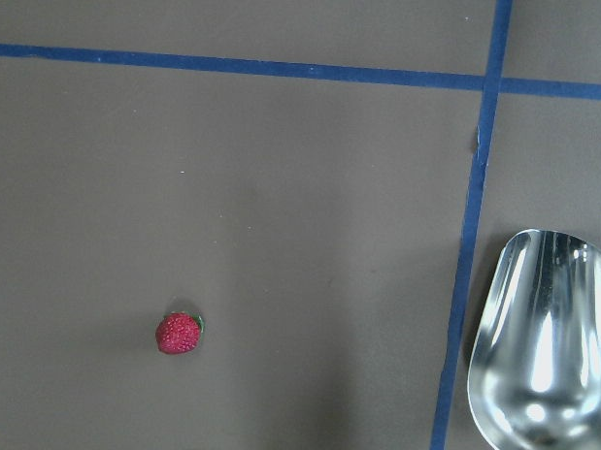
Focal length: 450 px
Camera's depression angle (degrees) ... 79°
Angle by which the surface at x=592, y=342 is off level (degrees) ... 8°
